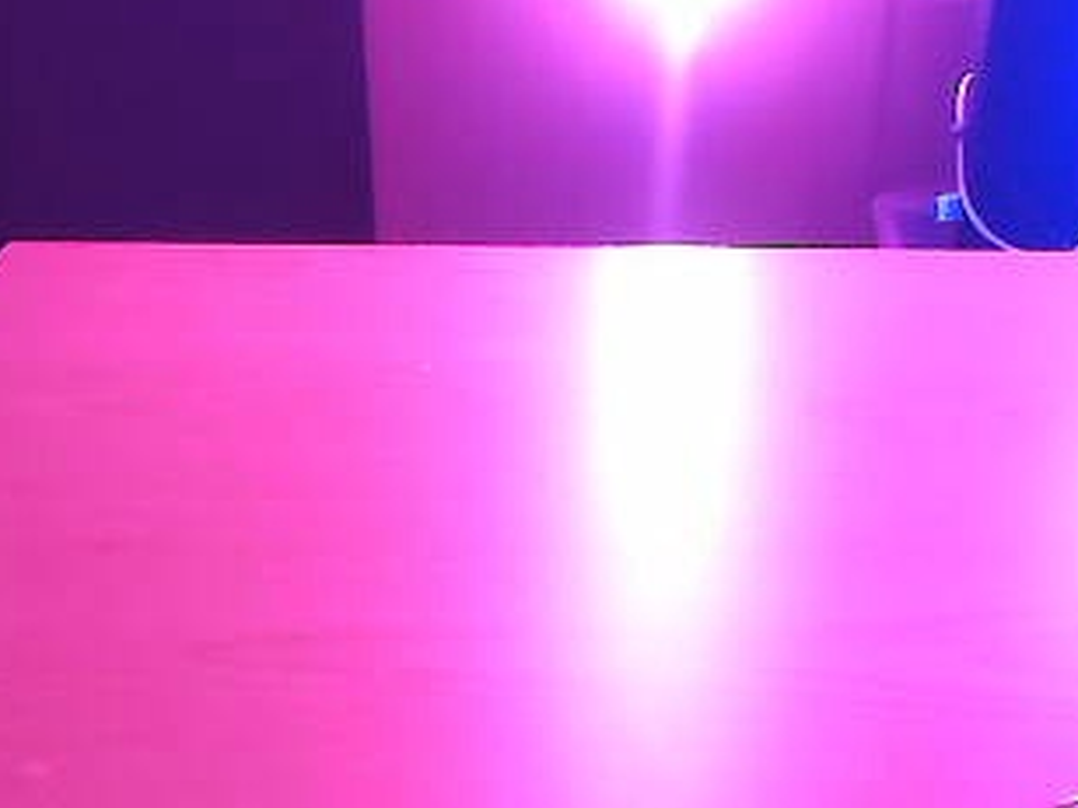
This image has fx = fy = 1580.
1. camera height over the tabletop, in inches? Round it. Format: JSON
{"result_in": 15}
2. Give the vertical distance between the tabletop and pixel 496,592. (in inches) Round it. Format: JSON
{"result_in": 0}
